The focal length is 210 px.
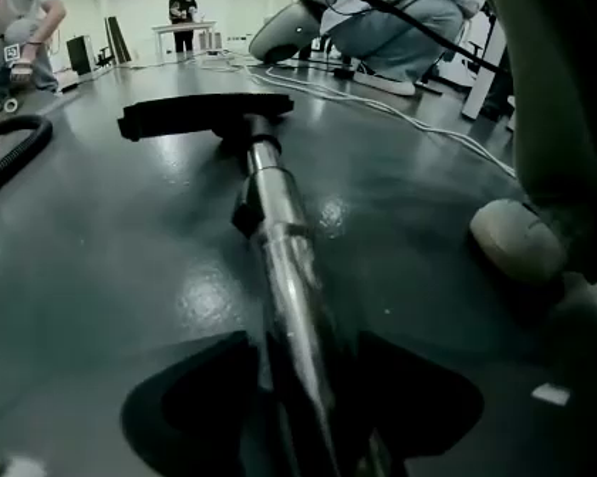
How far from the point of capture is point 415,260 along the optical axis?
5.79 inches

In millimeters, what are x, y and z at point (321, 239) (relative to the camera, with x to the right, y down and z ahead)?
(17, 1, 153)

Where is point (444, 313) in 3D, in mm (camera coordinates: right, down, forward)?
(94, 49, 120)

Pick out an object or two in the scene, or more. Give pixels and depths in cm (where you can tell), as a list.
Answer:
- wand [280, 254]: 9.3 cm
- dark floor [103, 284]: 10.9 cm
- pale shoe [516, 237]
- floor nozzle [205, 115]: 19.2 cm

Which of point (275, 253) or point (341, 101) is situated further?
point (341, 101)

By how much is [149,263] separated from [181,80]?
29.66 inches

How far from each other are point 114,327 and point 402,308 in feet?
0.555

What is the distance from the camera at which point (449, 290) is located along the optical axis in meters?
0.132

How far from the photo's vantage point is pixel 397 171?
0.234 meters

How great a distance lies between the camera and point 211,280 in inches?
4.82

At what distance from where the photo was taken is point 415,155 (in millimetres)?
273

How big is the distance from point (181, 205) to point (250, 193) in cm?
9.2

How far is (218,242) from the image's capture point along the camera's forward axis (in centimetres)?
14.2

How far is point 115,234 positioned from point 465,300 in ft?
0.861

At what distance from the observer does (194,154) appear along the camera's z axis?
8.63 inches

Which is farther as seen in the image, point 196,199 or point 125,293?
point 196,199

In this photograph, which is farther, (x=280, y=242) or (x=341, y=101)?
(x=341, y=101)

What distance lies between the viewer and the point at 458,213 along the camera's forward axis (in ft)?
0.629
